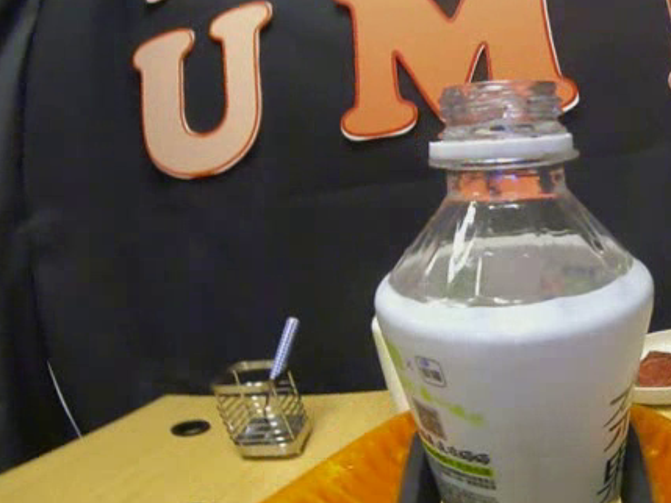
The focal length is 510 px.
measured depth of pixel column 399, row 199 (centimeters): 65.1
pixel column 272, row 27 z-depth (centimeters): 69.1
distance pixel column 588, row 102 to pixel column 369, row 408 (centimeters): 51.8
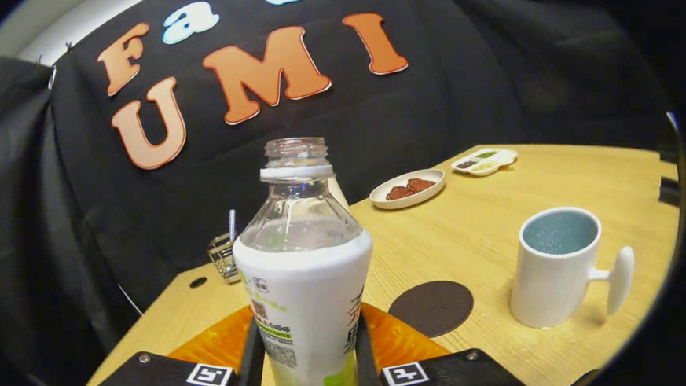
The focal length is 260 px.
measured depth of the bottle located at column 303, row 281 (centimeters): 8.3
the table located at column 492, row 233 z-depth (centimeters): 29.8
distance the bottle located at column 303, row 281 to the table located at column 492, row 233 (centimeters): 30.4
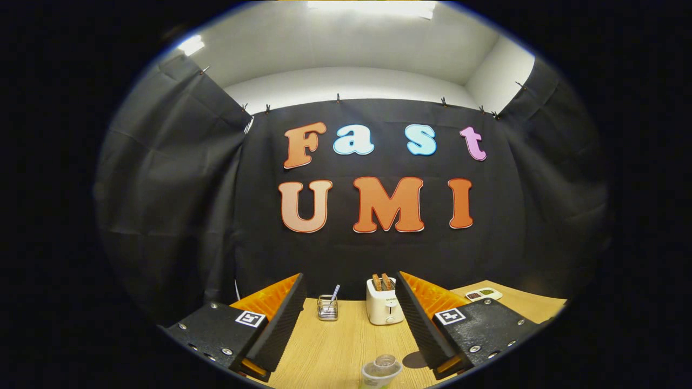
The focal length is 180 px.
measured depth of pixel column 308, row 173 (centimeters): 83.0
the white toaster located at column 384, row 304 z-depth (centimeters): 42.5
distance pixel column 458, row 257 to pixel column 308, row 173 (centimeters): 86.1
